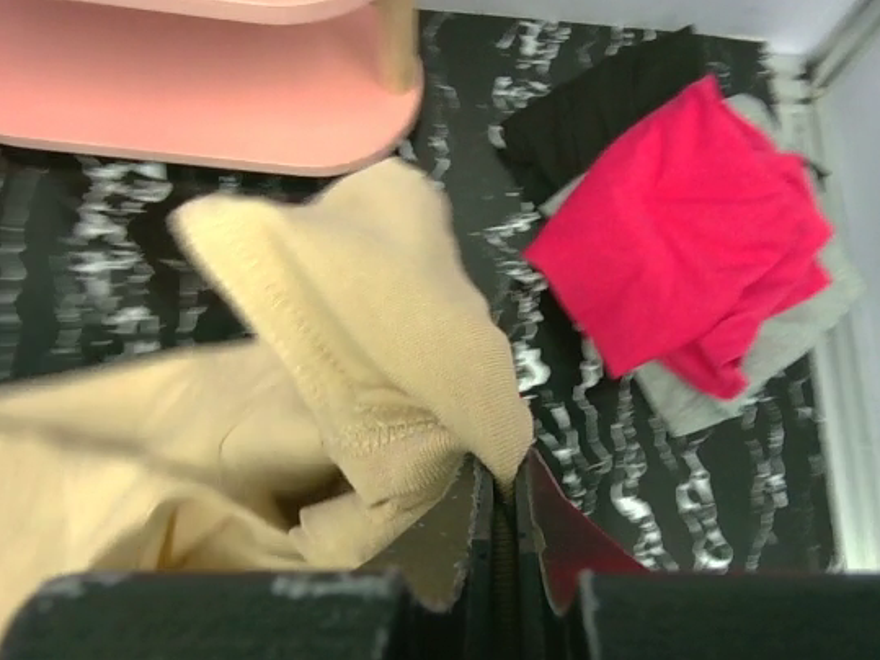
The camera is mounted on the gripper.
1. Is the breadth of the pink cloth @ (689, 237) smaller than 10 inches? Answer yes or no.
yes
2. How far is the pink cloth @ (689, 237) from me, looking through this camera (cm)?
49.5 centimeters
